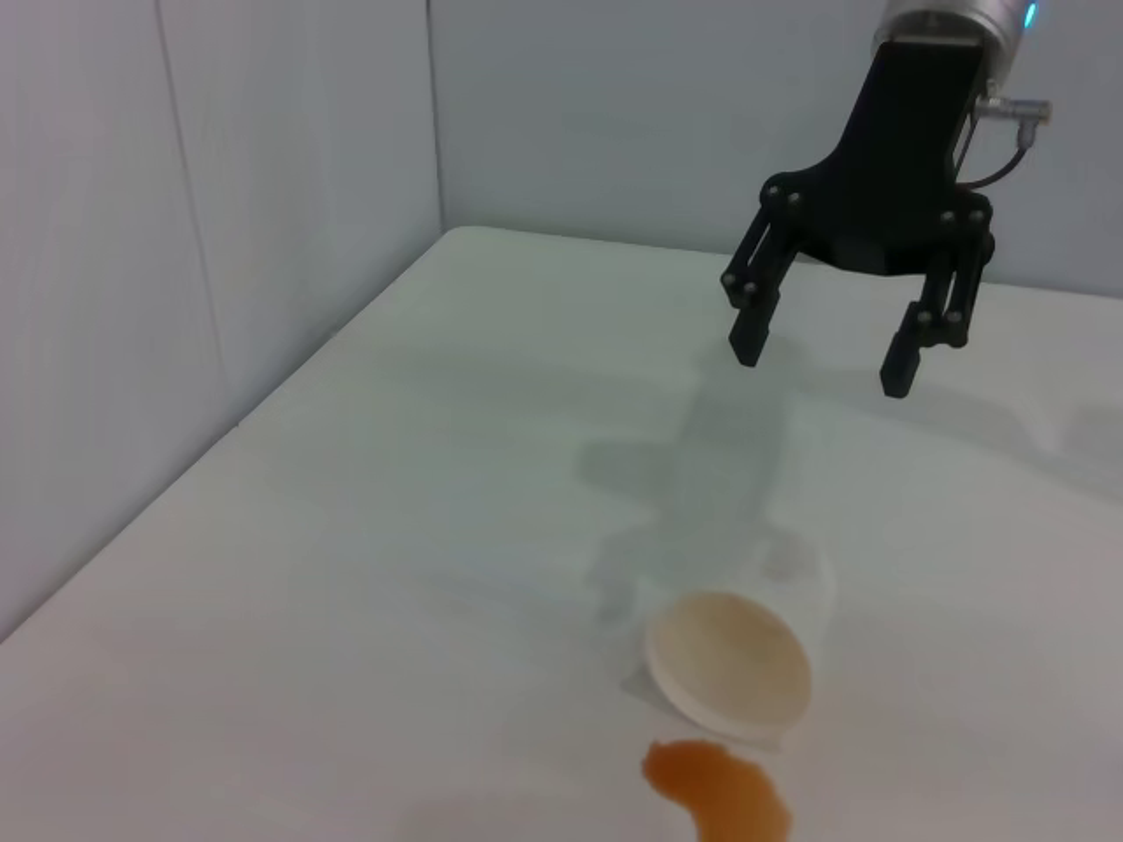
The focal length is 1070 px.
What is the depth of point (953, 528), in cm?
60.4
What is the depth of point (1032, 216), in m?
0.866
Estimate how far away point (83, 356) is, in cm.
53.4
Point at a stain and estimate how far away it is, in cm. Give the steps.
Location: (720, 795)
Edges: (655, 791), (776, 791)
Apparent size = 776 - 655 = 121 px
Real size ≈ 5.0 cm
Depth = focal length × real size / apparent size = 1070 × 5.0 / 121 = 44.2 cm
